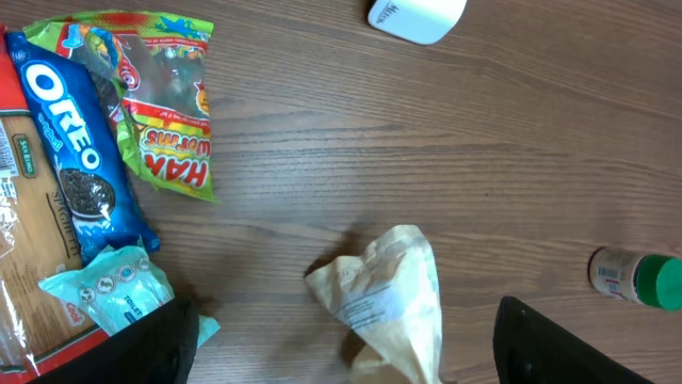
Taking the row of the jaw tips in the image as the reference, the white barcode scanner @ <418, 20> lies above it.
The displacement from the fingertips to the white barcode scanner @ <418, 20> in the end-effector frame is 8.0 centimeters right, 7.5 centimeters up and 33.5 centimeters forward.
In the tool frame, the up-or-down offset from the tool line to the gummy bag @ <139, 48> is 5.5 centimeters up.
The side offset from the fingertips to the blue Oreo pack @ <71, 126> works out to 21.3 centimeters left.
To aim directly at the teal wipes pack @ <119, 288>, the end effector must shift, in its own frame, down.
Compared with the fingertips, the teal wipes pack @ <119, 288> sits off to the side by 17.3 centimeters left.
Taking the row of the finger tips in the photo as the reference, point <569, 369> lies below it.
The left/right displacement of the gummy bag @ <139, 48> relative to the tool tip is 15.6 centimeters left.
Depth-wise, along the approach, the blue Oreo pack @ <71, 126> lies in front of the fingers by 19.5 centimeters.
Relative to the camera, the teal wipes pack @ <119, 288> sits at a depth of 26.7 centimeters.
